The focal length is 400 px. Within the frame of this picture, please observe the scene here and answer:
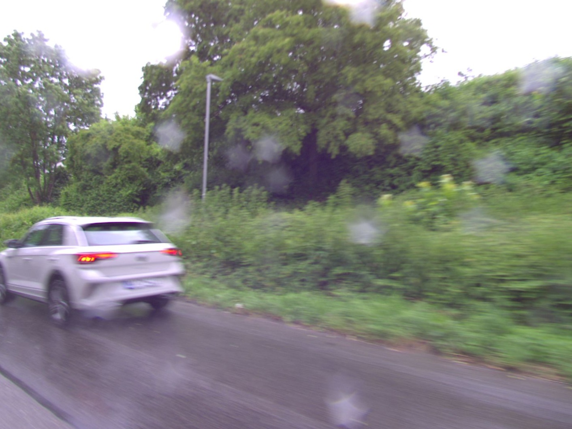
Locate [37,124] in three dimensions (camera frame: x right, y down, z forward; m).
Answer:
(-22.55, -7.93, 35.96)

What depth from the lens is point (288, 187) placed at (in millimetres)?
17726

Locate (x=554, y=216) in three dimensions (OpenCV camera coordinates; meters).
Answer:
(4.16, 0.03, 6.42)

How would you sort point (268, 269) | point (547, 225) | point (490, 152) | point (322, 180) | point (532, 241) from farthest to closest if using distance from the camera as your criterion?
1. point (322, 180)
2. point (490, 152)
3. point (268, 269)
4. point (547, 225)
5. point (532, 241)

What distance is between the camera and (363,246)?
666cm

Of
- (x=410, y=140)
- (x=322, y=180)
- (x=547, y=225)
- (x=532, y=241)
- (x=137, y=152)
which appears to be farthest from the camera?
(x=137, y=152)

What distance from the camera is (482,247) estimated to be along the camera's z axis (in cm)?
574

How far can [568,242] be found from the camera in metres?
5.19

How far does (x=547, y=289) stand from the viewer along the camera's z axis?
483 cm

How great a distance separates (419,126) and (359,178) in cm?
276

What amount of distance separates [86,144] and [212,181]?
1119 cm

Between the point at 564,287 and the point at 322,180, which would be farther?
the point at 322,180

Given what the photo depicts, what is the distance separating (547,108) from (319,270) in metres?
11.1

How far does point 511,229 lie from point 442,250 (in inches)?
53.2

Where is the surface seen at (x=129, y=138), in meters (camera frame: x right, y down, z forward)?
(-9.09, -4.26, 23.10)

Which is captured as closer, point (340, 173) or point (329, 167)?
point (340, 173)

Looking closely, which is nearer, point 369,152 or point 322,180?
point 369,152

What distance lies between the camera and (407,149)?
559 inches

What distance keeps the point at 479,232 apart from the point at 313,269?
269 centimetres

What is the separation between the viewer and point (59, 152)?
111 ft

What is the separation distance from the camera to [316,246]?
6939mm

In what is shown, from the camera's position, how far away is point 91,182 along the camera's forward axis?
2576 cm

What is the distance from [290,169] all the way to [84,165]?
14149 mm
